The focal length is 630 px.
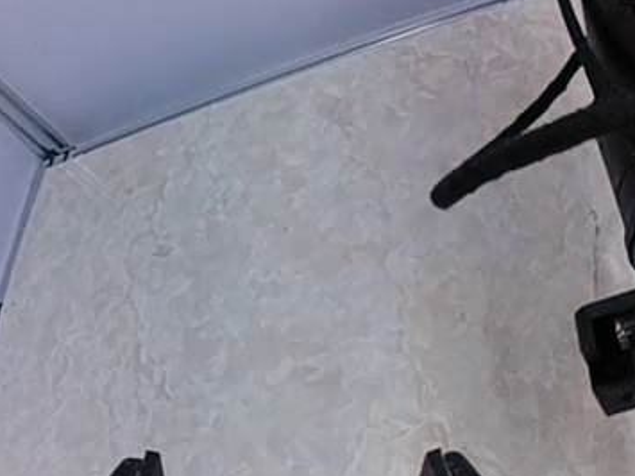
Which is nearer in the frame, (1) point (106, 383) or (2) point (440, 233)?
(2) point (440, 233)

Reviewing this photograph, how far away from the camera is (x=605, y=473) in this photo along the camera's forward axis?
12.52 inches

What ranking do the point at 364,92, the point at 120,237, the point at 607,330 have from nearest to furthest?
the point at 607,330 → the point at 364,92 → the point at 120,237

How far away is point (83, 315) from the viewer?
0.58m

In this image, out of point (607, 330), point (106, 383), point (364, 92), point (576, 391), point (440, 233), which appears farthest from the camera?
point (364, 92)

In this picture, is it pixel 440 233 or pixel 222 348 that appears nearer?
pixel 440 233

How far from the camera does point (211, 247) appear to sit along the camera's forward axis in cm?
54.9

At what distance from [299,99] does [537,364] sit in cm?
34.6

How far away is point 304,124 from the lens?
576mm

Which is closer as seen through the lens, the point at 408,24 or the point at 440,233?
the point at 440,233

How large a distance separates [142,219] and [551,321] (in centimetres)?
40.4

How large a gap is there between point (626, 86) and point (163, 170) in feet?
1.72

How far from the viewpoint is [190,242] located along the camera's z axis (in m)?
0.56

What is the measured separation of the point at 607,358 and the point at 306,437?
10.83 inches

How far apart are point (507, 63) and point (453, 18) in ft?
0.32

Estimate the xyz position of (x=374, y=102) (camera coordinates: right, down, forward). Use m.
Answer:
(0.051, -0.119, 0.549)

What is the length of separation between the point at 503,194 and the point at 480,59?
0.469 ft

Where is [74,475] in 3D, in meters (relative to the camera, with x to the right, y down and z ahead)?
(-0.201, 0.204, 0.483)

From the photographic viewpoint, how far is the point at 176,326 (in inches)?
20.45

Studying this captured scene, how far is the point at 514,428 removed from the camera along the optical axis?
1.170ft

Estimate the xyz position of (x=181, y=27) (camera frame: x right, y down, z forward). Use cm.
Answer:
(-15.2, -23.5, 67.2)

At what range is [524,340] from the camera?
383 mm

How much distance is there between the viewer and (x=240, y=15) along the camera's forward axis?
0.66m
